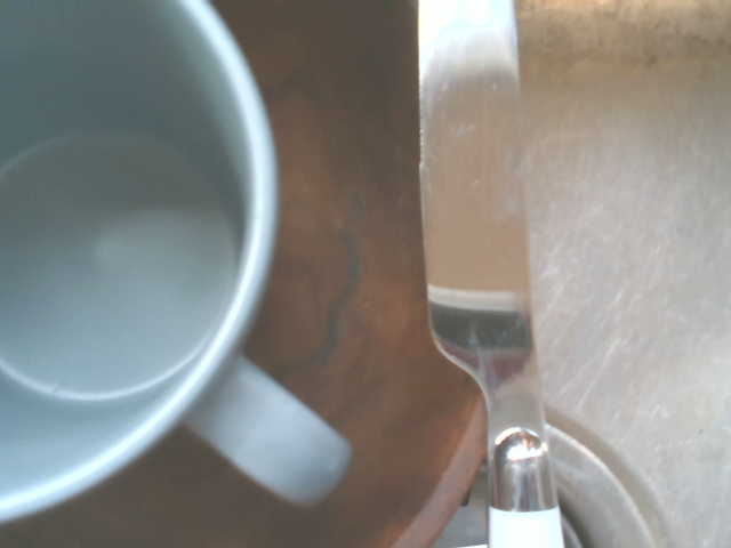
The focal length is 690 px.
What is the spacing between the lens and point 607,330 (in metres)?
0.214

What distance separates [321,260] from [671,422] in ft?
0.381

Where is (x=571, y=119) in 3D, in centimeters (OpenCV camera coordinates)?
(6.5, -4.7, 22.2)

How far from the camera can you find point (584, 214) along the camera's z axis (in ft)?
0.718

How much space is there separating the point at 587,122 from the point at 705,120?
0.124 ft

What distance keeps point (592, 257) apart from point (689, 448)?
0.064 meters

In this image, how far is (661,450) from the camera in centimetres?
20.9

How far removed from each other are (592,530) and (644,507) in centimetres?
1.9

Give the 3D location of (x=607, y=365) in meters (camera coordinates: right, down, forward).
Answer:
(0.073, 0.030, 0.212)

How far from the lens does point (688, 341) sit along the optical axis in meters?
0.214

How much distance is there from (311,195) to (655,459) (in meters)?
0.129

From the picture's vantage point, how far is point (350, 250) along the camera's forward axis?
0.199m

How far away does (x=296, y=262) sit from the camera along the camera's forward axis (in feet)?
0.653

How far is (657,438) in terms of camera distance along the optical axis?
0.689ft

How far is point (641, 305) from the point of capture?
0.706 ft

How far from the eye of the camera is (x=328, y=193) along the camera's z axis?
0.660 ft

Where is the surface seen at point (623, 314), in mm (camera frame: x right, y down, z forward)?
(79, 15, 215)

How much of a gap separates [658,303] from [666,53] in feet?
0.267
